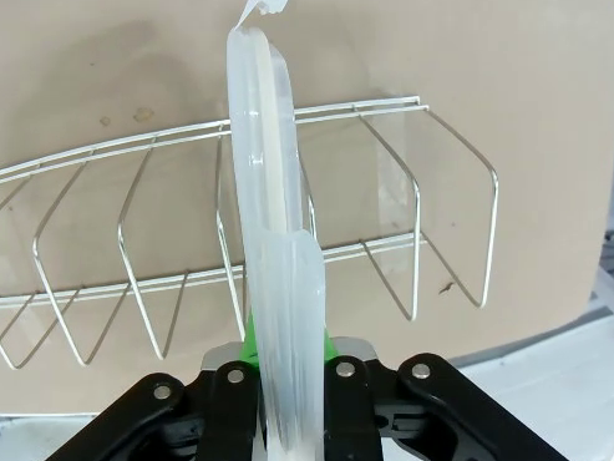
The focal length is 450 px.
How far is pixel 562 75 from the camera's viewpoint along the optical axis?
25.0 centimetres

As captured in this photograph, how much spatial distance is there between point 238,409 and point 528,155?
10.04 inches

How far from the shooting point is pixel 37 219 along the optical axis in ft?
0.816

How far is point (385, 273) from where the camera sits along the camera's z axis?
0.974 ft

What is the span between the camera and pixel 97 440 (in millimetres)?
84

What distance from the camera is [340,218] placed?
0.274 m

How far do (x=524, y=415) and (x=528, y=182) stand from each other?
1336mm

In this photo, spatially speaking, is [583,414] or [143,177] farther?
[583,414]

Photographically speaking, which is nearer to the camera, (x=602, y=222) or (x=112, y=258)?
(x=112, y=258)

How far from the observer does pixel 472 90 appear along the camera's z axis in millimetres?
249

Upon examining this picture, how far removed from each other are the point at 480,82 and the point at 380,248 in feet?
0.395

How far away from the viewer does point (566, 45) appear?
0.241 meters

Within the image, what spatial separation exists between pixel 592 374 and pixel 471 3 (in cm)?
161.8

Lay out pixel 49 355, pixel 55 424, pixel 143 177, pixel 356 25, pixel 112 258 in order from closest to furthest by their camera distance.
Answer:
pixel 356 25 < pixel 143 177 < pixel 112 258 < pixel 49 355 < pixel 55 424

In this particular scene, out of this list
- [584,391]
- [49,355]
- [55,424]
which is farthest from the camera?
[55,424]

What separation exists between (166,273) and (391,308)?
154 millimetres

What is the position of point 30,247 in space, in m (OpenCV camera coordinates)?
(-0.178, 0.012, 0.256)

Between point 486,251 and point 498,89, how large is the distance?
0.369 feet

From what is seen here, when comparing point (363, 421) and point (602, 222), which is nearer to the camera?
point (363, 421)

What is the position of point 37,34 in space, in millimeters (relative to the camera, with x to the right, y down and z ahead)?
(-147, -107, 201)

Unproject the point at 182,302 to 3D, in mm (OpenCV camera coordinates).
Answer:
(-81, 47, 287)

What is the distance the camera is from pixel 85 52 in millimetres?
211

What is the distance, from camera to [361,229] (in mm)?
279
